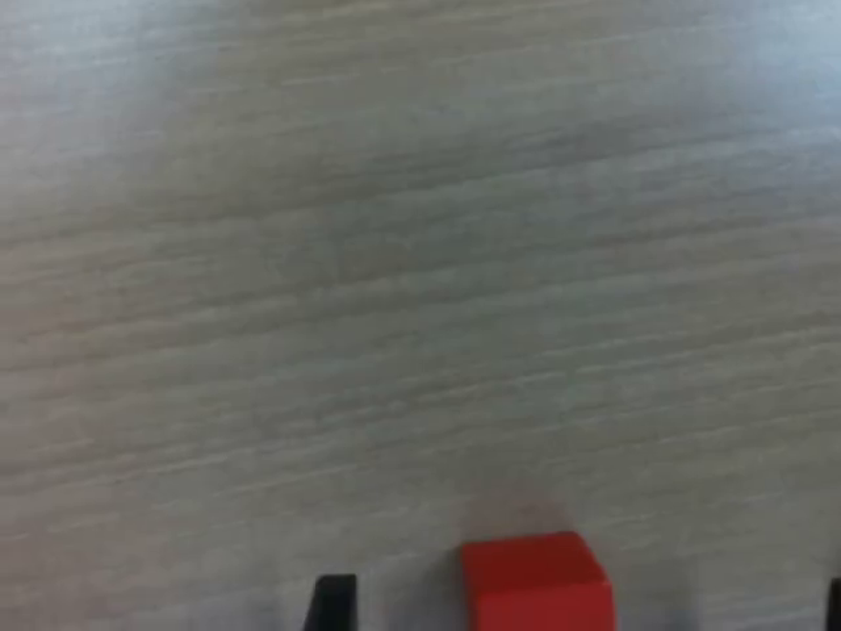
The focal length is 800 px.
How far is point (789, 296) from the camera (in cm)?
17.0
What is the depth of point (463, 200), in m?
0.164
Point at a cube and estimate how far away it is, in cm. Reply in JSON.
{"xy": [544, 581], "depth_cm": 15.0}
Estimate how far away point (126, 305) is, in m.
0.162
